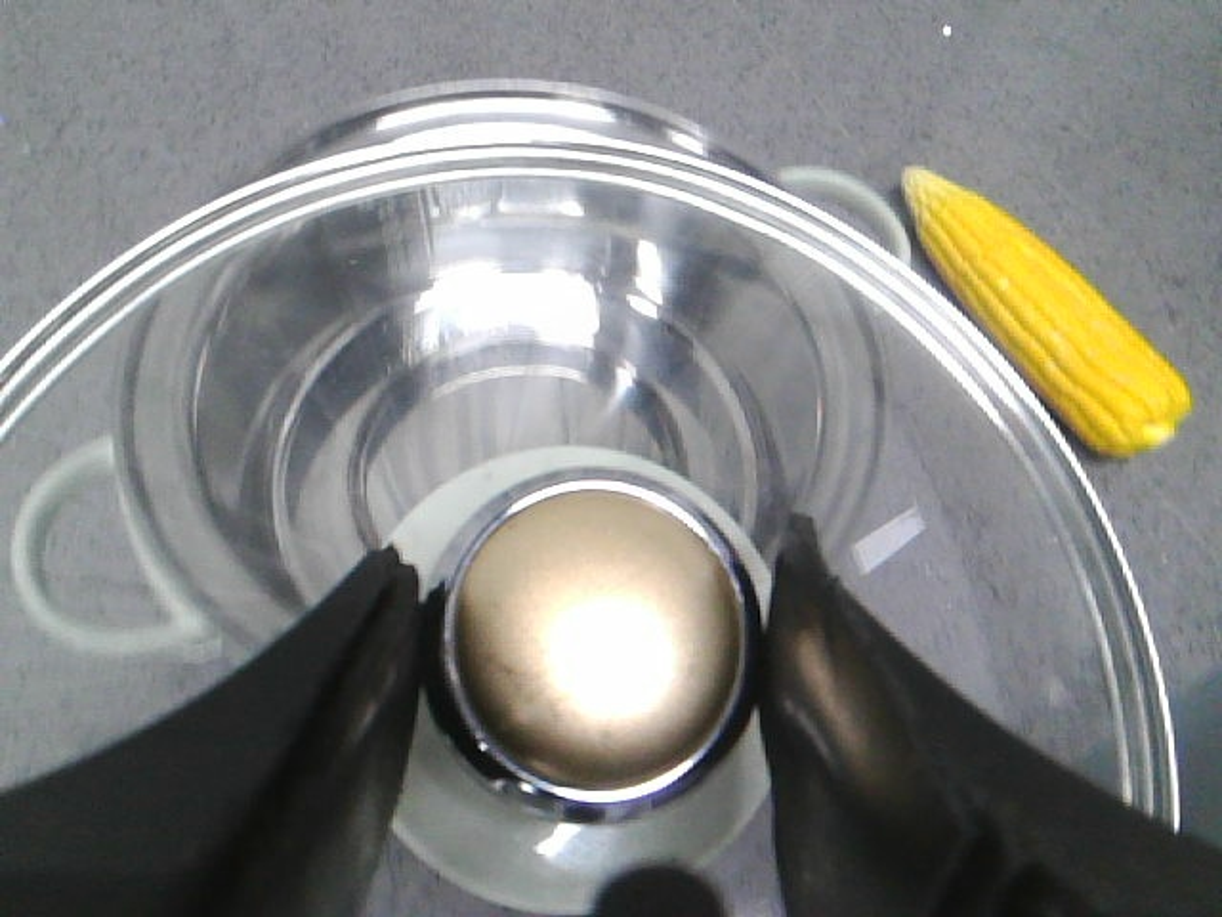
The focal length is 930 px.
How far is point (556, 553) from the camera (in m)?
0.12
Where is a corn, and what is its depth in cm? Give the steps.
Location: (1117, 392)
Edge pixels: (903, 178), (1165, 441)
Apparent span = √((1165 − 903)² + (441 − 178)²) = 371 px
Actual span ≈ 18.1 cm
Distance from the camera = focal length × actual span ÷ apparent span = 930 × 18.1 ÷ 371 = 45.4 cm
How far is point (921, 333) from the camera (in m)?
0.19
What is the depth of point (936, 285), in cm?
48.8
